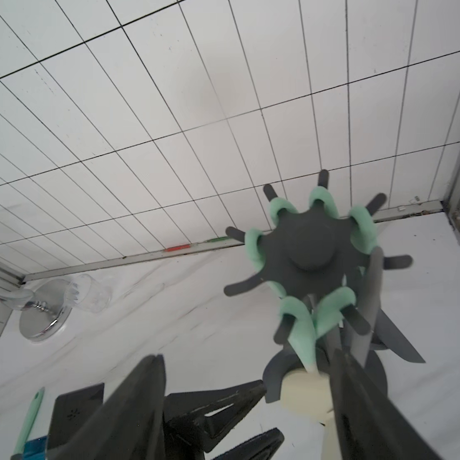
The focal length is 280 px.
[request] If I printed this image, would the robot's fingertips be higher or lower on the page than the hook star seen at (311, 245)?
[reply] lower
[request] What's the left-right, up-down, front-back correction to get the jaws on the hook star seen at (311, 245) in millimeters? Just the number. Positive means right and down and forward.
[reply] +35, -3, +68
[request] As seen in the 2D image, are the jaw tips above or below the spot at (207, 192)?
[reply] below
